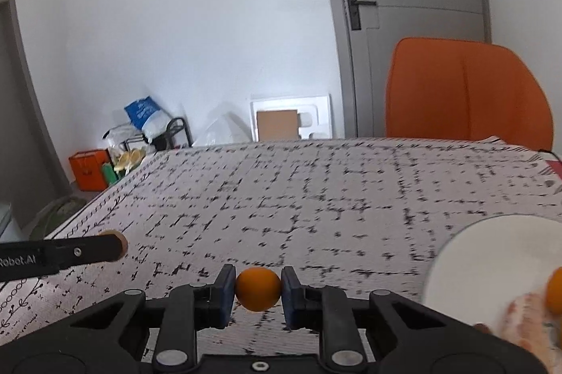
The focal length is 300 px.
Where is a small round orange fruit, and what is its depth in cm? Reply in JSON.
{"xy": [258, 289], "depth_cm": 11.6}
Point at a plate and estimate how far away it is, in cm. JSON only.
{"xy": [492, 245], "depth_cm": 17.3}
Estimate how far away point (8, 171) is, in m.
1.830
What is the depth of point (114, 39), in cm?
168.2
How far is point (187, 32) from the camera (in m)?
1.559
